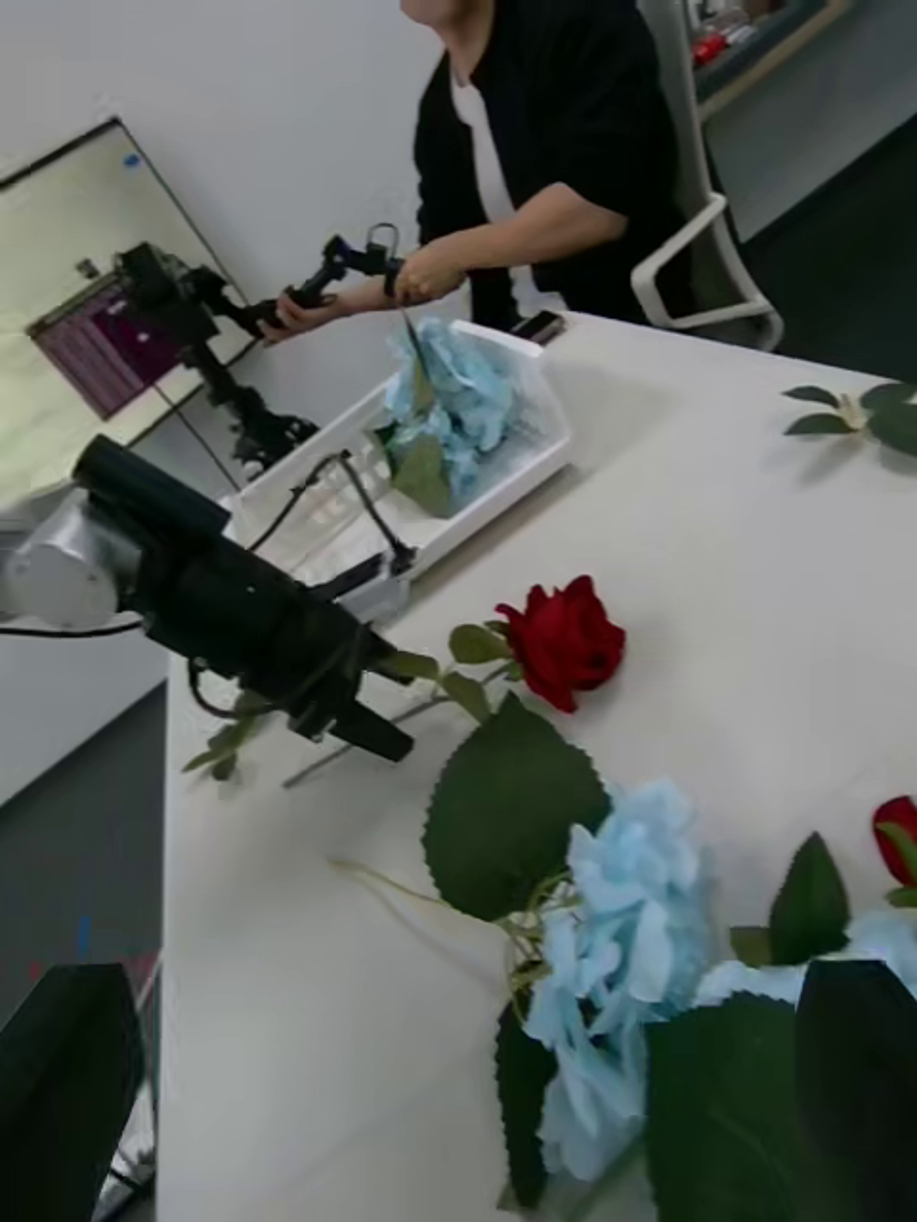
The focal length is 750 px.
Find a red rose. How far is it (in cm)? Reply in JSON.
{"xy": [558, 646], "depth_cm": 50.6}
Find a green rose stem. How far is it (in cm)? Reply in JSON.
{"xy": [300, 778], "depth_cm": 63.6}
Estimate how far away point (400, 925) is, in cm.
47.2
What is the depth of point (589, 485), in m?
0.717
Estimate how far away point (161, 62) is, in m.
1.816
